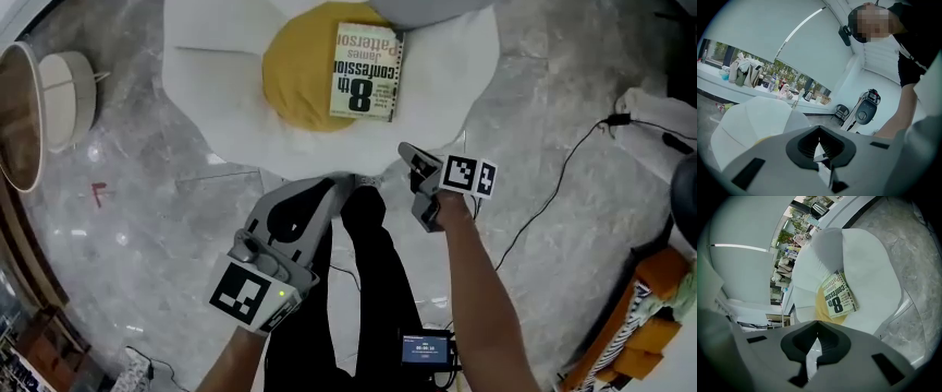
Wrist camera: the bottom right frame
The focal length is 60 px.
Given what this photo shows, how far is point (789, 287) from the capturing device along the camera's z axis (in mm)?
1085

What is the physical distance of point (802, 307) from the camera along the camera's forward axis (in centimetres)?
63.1

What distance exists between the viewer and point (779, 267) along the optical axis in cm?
76.6

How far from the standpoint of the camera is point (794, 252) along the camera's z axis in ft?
2.45

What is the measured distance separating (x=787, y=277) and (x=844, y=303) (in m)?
0.99

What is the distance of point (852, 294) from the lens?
25.0 centimetres

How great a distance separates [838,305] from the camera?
288mm

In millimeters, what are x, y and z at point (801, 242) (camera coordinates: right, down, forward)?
(-266, -713, 661)

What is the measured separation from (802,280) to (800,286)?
0.09 m

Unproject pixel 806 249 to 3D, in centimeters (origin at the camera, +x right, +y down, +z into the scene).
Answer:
(-10.7, -34.6, 40.2)

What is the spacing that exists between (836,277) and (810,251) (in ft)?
1.00

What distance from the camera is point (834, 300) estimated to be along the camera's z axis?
31.0 cm

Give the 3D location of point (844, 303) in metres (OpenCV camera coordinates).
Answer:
(0.122, 0.055, 0.265)

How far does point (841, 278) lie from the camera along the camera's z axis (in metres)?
0.29

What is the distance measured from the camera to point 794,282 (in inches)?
25.22
